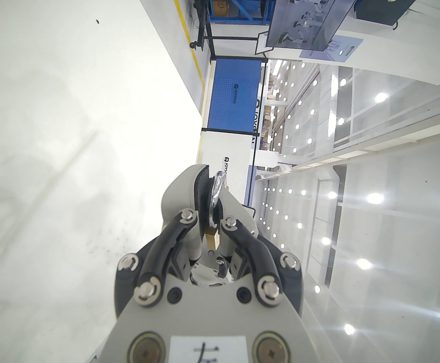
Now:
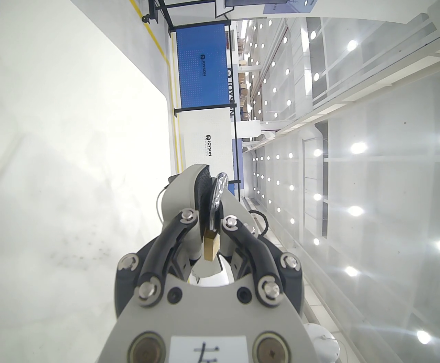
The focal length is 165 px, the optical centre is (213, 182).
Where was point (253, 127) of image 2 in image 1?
[270, 157]
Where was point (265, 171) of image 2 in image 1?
[275, 202]
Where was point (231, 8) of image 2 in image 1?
[271, 48]
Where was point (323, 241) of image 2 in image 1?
[324, 290]
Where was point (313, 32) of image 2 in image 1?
[343, 80]
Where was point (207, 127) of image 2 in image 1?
[227, 150]
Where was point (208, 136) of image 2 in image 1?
[226, 158]
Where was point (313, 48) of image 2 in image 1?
[341, 94]
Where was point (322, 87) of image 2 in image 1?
[346, 132]
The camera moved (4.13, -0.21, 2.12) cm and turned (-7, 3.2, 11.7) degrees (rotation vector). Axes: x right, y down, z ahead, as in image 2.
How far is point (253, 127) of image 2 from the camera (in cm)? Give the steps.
Same point in image 1: (270, 157)
Lens distortion: small
Without the rotation = (270, 157) rotated by (7, -3.2, -11.7) degrees = (253, 126)
Disparity in y = 126 − 127 = -1 px, too small to triangulate
Depth by eye ≈ 691.1 cm
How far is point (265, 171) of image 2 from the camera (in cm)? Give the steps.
Same point in image 1: (275, 202)
Lens distortion: small
Without the rotation = (275, 202) rotated by (7, -3.2, -11.7) degrees = (265, 170)
Disparity in y = 170 − 171 = -1 px, too small to triangulate
Depth by eye ≈ 878.1 cm
